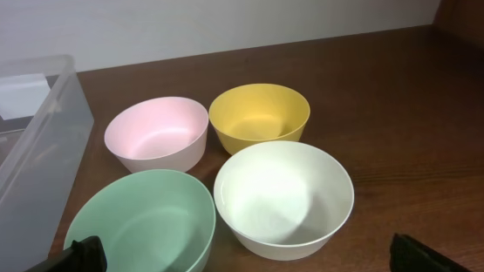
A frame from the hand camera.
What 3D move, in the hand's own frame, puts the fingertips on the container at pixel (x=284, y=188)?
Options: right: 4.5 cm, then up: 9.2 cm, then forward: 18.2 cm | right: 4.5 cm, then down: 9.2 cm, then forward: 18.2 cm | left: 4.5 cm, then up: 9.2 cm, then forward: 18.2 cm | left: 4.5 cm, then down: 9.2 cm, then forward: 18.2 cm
right: 4.5 cm, then down: 9.2 cm, then forward: 18.2 cm
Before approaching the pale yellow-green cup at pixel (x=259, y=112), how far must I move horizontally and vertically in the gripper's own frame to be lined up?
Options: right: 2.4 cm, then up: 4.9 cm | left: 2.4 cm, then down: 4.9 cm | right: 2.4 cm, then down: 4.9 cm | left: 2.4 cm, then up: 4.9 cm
right: 2.4 cm, then down: 4.9 cm
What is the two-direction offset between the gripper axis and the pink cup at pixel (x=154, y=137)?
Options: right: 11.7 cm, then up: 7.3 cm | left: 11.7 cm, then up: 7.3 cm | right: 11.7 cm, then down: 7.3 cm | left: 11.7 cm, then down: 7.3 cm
left: 11.7 cm, then down: 7.3 cm
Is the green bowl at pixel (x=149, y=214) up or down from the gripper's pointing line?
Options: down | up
down
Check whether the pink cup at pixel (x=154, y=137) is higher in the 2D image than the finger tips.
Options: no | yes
yes
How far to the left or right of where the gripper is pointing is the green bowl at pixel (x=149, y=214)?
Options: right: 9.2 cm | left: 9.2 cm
left: 9.2 cm
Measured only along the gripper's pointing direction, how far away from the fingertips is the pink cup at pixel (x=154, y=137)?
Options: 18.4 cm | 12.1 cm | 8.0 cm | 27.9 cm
27.9 cm
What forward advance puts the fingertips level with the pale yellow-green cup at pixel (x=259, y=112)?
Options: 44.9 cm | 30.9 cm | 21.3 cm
30.9 cm
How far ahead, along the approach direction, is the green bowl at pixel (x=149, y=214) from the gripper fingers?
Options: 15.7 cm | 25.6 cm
15.7 cm
